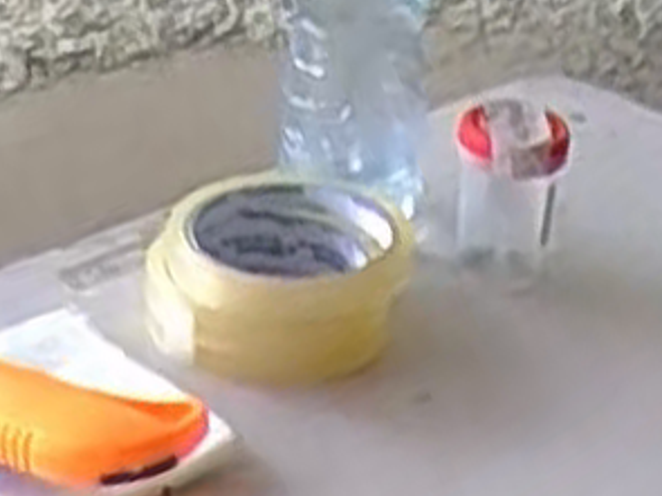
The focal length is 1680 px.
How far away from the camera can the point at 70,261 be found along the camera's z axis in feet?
2.218

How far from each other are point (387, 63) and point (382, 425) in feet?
0.576

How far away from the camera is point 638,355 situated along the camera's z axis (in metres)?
0.640

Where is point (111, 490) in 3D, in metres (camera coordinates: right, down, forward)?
(-0.067, 0.074, 0.522)

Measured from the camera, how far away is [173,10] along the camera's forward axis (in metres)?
2.746

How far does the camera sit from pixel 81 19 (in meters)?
2.603

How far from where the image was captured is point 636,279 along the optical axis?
688mm

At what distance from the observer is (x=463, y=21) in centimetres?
278.6

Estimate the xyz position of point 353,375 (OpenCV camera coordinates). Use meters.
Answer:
(0.008, 0.046, 0.611)

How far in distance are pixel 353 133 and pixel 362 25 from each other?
0.160 ft

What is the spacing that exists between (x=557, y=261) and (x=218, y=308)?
15.3cm

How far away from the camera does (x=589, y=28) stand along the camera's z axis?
110.28 inches

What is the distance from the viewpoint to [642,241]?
2.334 feet

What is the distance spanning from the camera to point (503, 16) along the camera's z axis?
2.792 meters

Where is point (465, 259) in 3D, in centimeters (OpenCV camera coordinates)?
(5.5, 0.5, 68.7)
